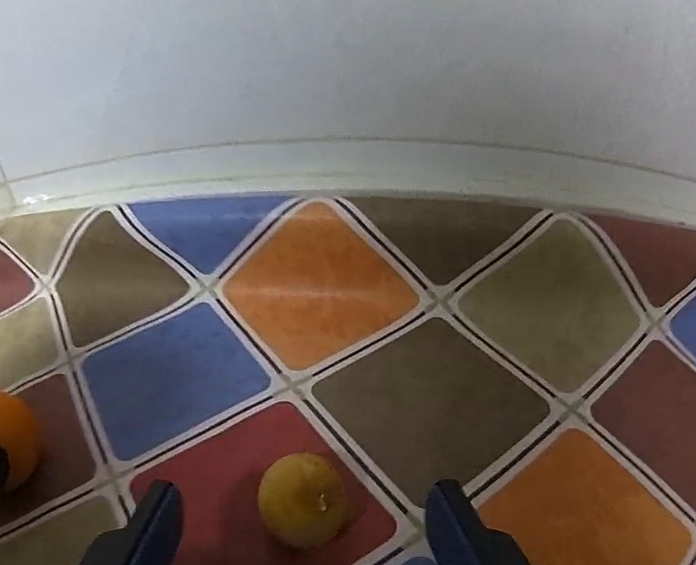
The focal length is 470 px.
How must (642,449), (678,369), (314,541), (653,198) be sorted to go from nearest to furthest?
(314,541) < (642,449) < (678,369) < (653,198)

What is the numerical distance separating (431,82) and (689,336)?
0.560 feet

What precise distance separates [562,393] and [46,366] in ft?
0.757

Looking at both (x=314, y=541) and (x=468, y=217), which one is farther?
(x=468, y=217)

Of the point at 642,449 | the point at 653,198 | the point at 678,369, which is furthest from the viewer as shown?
the point at 653,198

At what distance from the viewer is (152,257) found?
0.218 metres

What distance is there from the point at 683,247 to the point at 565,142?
78 mm

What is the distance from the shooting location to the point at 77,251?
0.730 feet

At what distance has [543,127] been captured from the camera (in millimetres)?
202

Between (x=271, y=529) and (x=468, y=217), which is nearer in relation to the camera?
(x=271, y=529)

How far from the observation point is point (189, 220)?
211 millimetres

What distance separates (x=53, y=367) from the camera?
186 mm

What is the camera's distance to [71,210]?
0.220 metres

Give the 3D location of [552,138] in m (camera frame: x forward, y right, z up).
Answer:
(0.204, 0.099, 0.072)

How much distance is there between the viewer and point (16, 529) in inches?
4.72

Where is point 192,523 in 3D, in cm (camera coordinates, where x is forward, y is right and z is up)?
(12.9, -4.9, -7.6)

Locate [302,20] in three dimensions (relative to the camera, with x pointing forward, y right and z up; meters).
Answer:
(0.183, -0.017, 0.117)

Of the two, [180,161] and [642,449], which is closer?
[642,449]

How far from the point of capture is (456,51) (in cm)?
18.6

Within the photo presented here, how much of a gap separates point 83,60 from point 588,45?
0.789 ft

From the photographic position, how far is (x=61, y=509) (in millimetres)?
129

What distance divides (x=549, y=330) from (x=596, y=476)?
2.78 inches

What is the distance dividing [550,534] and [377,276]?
0.127m
